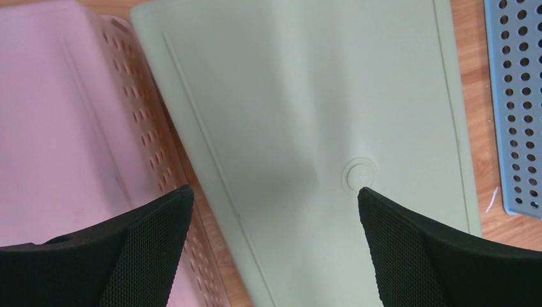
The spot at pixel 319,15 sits 16 cm from the camera.
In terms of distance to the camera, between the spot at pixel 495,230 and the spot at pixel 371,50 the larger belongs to the spot at pixel 495,230.
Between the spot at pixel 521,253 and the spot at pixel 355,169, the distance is 12 cm.
